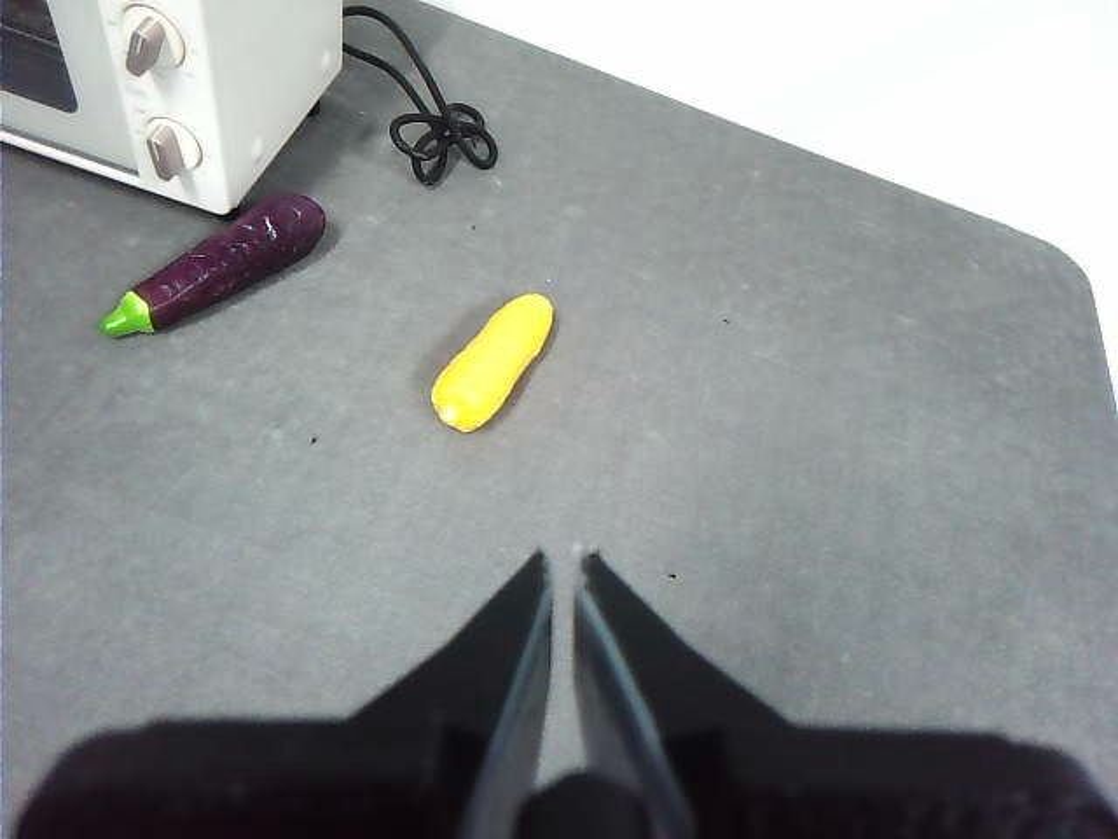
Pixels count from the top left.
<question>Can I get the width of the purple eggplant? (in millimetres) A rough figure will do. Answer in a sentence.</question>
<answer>I'd say 39 mm.</answer>
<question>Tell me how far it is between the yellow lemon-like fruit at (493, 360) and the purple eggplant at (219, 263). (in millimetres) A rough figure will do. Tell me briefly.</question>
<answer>191 mm</answer>
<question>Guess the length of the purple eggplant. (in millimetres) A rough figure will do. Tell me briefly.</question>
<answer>About 166 mm.</answer>
